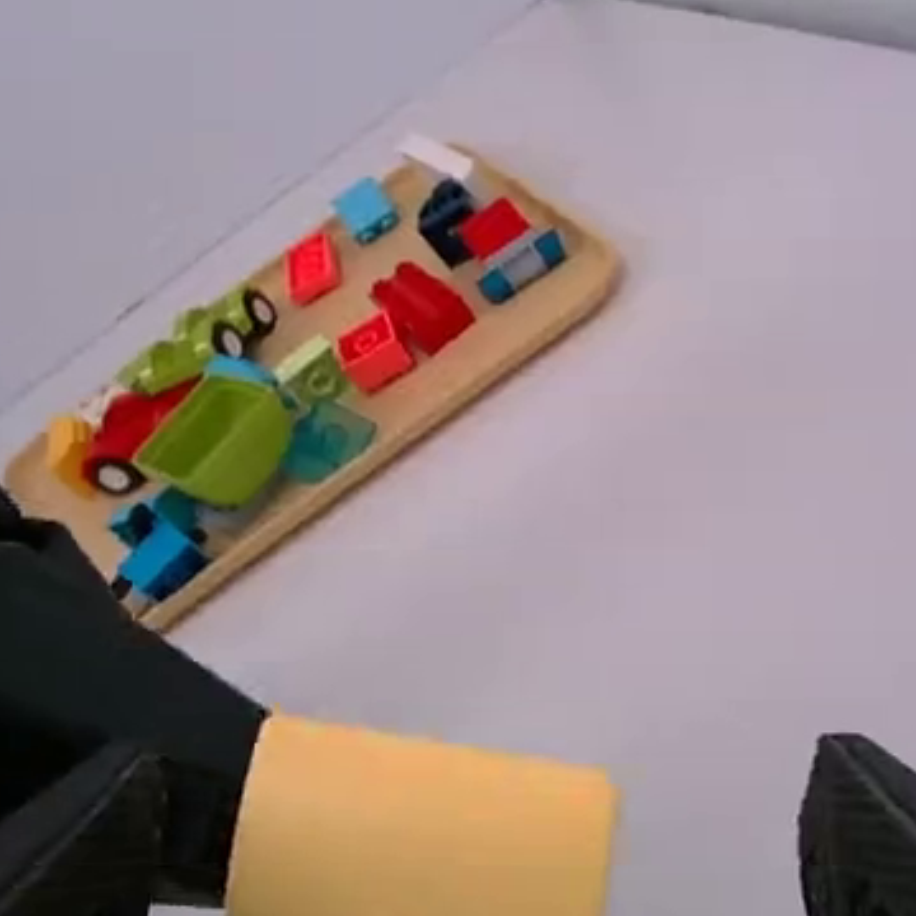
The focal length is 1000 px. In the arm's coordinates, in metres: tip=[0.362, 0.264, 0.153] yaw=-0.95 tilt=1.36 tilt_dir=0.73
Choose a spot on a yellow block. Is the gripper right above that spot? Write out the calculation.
Yellow block: at (416, 879)
Where the gripper would land: (488, 794)
Offset right in the image ≈ -0.001 m
Offset up in the image ≈ -0.013 m
Image right, in the arm's axes = (cos(yaw), sin(yaw)) = (cos(-0.95), sin(-0.95)) = (0.582, -0.813)
Image up, in the arm's axes = (-sin(yaw), cos(yaw)) = (0.813, 0.582)
Move = offset right * image right + offset up * image up = -0.001 * (0.582, -0.813) + (-0.013) * (0.813, 0.582) = (-0.011, -0.007) m
Target = tip + move = (0.362, 0.264) + (-0.011, -0.007) = (0.351, 0.257) m
Length of the move = sqrt((-0.011)^2 + (-0.007)^2) = 0.013 m
Lined up (within 0.02 m)? 0.013 < 0.02, so yes
